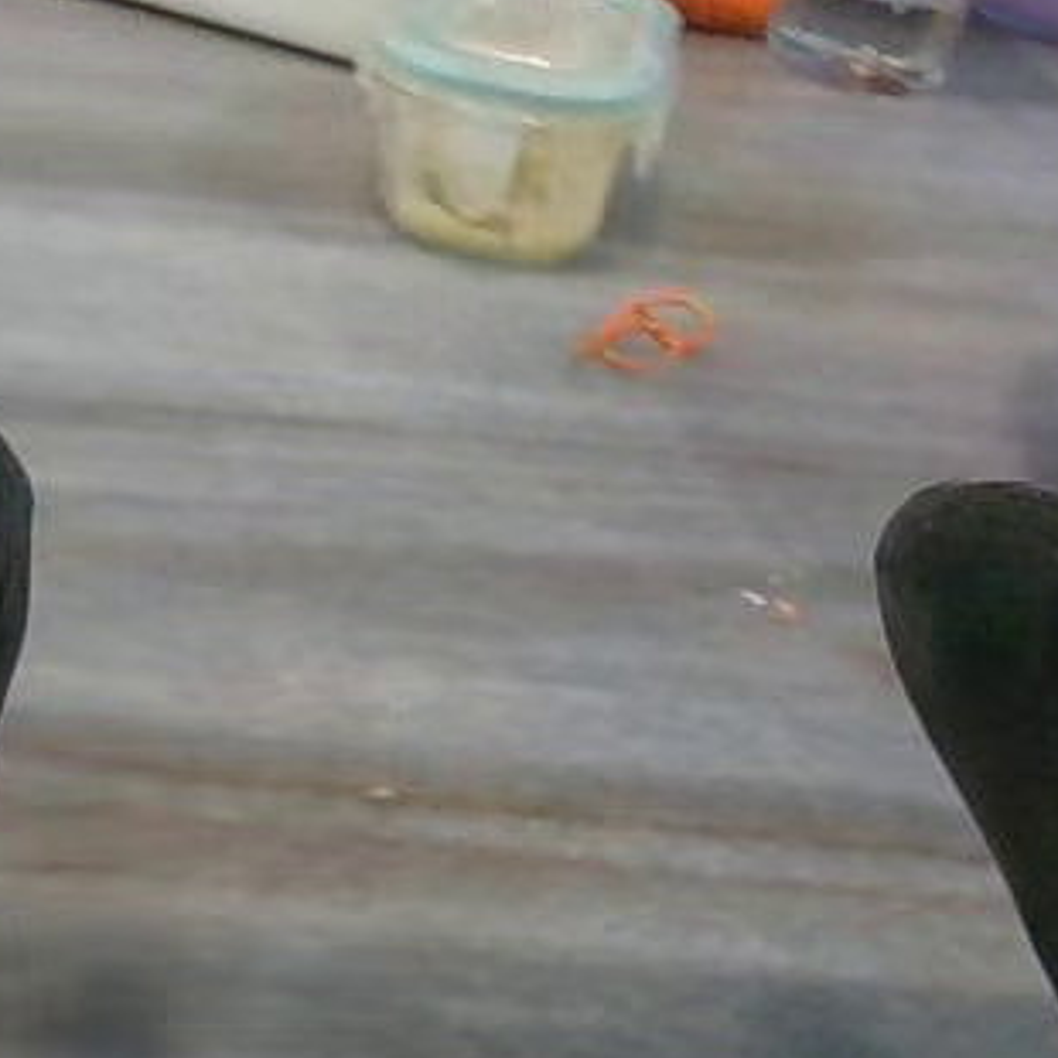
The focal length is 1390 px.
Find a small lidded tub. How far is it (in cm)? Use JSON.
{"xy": [527, 110], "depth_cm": 28.6}
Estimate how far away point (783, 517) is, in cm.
23.5
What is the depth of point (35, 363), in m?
0.243
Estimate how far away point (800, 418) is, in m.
0.264
